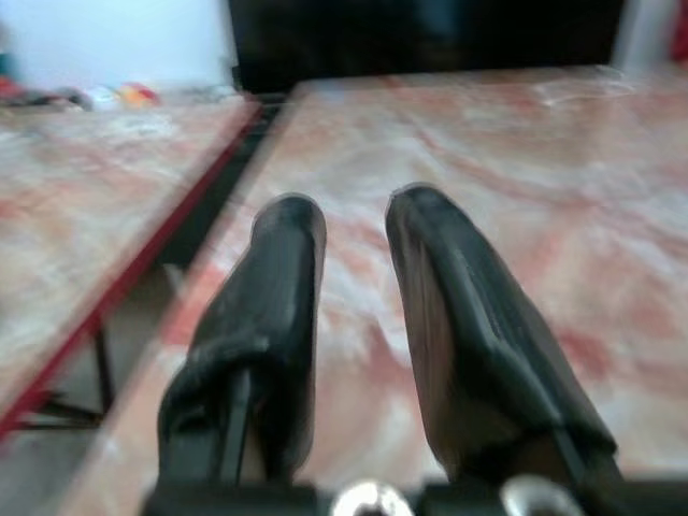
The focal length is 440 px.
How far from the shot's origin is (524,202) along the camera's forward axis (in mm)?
374

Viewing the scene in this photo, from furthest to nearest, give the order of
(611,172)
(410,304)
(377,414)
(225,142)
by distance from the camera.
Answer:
(225,142) → (611,172) → (377,414) → (410,304)

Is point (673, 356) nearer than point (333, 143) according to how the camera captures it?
Yes

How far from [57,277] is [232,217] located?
0.472 ft

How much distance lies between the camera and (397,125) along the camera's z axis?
59.2 cm

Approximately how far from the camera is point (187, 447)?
6.5 cm

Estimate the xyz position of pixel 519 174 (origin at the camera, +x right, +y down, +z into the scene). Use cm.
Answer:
(17.6, -7.7, 42.5)

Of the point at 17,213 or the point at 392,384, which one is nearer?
the point at 392,384

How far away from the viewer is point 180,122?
0.766 metres

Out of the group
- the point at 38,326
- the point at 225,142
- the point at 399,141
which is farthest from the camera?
the point at 225,142

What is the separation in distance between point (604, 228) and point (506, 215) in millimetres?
72

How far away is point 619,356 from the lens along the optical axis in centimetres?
22.4

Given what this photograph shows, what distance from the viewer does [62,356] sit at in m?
0.281

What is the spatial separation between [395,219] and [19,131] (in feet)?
3.123

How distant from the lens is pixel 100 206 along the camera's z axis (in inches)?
17.73

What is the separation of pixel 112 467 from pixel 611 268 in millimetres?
312

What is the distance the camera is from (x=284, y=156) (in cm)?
51.1

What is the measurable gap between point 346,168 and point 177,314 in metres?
0.257

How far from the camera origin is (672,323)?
242 mm

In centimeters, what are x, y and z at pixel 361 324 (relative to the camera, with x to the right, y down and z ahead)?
(1.2, 4.2, 25.6)

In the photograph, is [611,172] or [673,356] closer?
[673,356]

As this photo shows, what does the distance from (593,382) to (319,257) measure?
0.191 metres

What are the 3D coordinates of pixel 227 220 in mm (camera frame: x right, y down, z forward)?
(-101, -28, 380)
